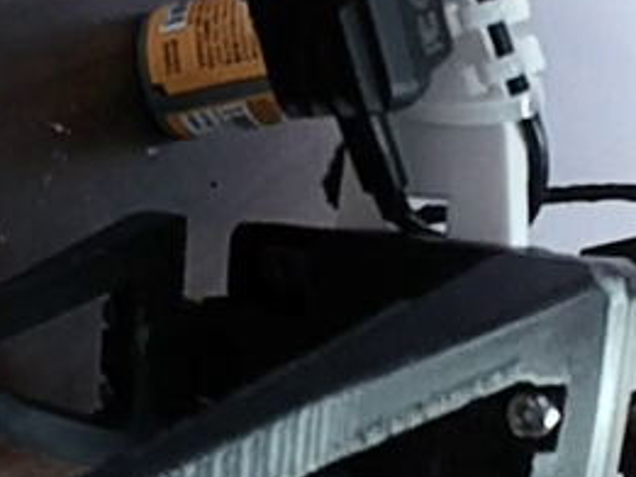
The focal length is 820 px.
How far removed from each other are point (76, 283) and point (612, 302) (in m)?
0.106

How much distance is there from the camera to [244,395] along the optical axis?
10.0 centimetres

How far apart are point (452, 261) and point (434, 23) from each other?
47 millimetres

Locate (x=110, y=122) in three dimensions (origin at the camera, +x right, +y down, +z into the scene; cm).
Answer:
(-6.7, -3.8, 26.0)

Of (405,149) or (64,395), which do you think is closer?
(405,149)

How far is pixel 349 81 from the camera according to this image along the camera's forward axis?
153mm

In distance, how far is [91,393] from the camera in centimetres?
22.6

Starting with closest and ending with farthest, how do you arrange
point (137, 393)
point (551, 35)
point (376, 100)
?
point (376, 100) < point (137, 393) < point (551, 35)

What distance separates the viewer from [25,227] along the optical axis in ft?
0.677

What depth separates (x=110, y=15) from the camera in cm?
27.0

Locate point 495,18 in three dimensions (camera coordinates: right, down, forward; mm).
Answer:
(35, -43, 155)

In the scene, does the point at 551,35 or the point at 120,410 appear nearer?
the point at 120,410

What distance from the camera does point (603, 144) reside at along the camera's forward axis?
2.203ft

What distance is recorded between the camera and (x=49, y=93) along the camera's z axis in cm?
22.6

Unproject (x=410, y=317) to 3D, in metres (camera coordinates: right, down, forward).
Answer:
(0.013, 0.011, 0.112)

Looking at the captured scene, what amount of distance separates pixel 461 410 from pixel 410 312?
0.018m

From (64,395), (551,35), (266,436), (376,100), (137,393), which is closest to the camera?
(266,436)

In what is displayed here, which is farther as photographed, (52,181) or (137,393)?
(52,181)

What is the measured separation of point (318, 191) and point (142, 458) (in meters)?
0.423

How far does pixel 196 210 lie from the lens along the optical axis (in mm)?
320

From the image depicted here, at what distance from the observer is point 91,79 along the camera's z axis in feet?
0.821

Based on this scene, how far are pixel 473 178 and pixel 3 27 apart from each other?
5.18 inches

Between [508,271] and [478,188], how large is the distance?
0.047m
